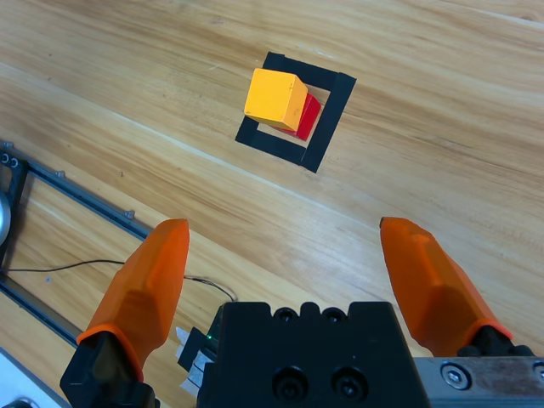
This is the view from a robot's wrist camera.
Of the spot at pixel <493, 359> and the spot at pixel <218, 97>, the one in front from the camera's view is the spot at pixel <493, 359>.
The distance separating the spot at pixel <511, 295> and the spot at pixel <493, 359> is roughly 0.277m.
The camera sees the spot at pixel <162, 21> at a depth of 0.407m.
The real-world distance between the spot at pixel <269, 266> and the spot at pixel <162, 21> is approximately 0.326m.
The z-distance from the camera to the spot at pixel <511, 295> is 0.294m.
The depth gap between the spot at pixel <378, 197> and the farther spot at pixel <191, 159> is 0.070m.
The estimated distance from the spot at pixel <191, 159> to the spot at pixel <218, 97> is 0.079m.
